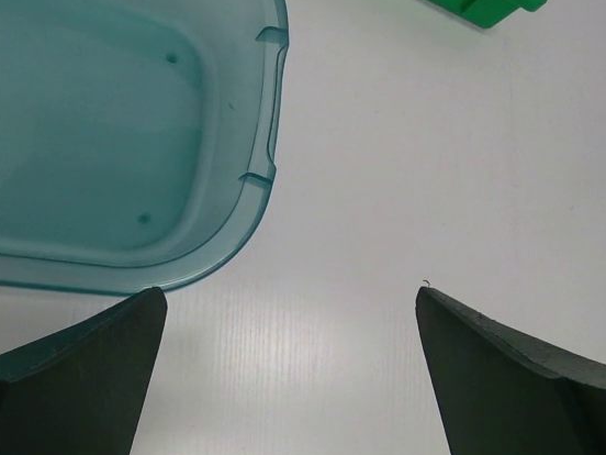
Looking across the image horizontally, which side of the teal tub at (267, 142) are the gripper fingers on?
=> right
Advancing 70 millimetres: do the gripper fingertips pass the teal tub at (267, 142)? True or false?
=> false
